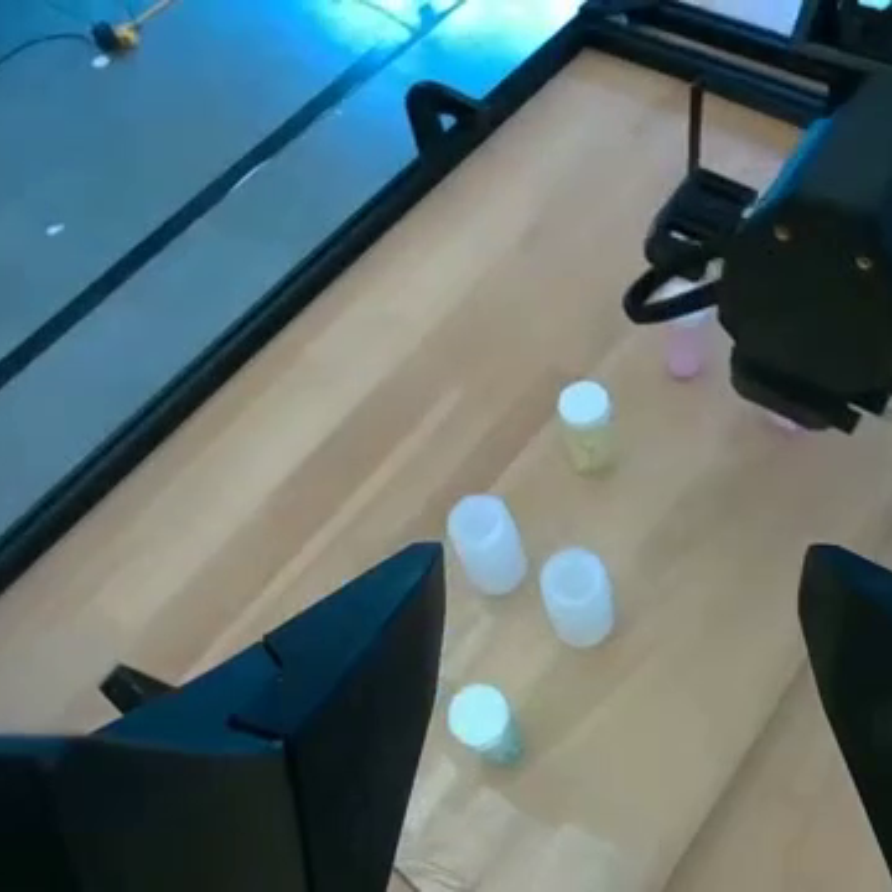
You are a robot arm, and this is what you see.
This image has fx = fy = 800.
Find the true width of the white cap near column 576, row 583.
3.3 cm or so.

